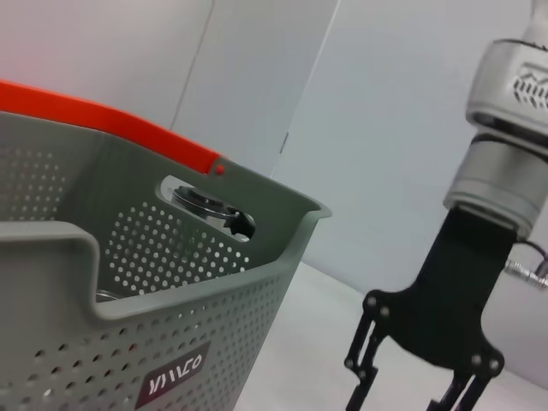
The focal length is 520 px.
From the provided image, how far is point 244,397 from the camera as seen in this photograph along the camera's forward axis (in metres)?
0.476

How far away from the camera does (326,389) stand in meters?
0.548

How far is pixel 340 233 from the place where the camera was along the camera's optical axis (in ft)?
3.151

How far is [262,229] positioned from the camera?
45.1cm

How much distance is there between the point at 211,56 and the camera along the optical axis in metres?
0.658

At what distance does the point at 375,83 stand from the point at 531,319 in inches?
18.22

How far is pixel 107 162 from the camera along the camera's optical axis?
19.75 inches

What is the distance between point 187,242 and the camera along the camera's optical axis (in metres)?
0.488

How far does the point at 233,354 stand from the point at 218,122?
0.454 m

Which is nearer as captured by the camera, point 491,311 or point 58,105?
point 58,105

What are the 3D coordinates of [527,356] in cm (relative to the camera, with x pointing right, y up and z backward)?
(41.1, -23.6, -83.9)

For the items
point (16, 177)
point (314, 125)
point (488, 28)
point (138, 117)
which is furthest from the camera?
point (314, 125)

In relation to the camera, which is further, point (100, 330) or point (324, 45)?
point (324, 45)

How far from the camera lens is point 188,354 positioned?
0.931ft

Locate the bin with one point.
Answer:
(172,283)

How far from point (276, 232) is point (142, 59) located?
0.255 metres

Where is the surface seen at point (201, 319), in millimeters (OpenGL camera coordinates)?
(-36, -60, -280)

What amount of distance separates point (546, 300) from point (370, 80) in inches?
18.03
